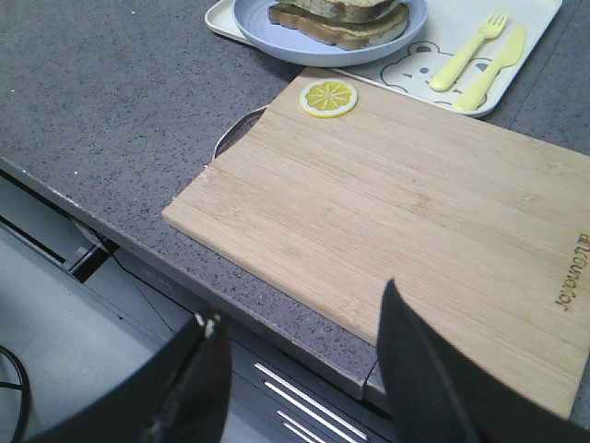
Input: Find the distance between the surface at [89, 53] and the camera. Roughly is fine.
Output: About 23 in.
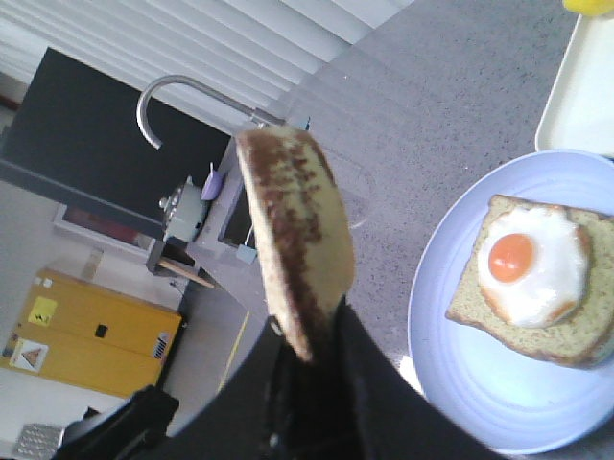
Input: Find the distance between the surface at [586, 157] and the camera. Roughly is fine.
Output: About 13 in.
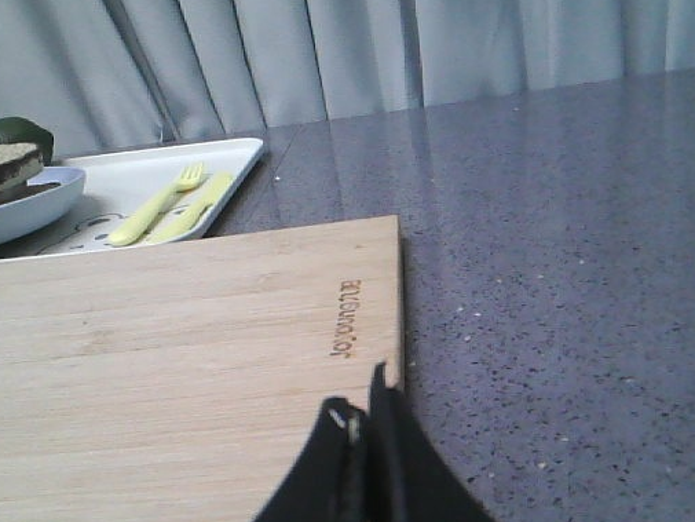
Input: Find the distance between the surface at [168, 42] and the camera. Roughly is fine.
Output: About 29 in.
